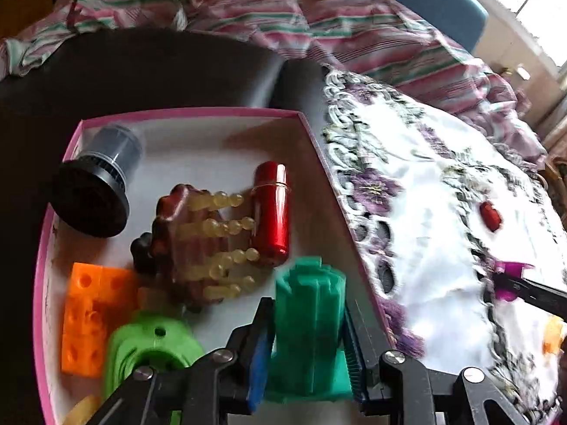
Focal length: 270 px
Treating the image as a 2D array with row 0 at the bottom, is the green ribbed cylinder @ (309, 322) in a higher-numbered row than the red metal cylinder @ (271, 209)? no
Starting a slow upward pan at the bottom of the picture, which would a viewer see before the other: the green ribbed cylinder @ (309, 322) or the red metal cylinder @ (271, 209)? the green ribbed cylinder
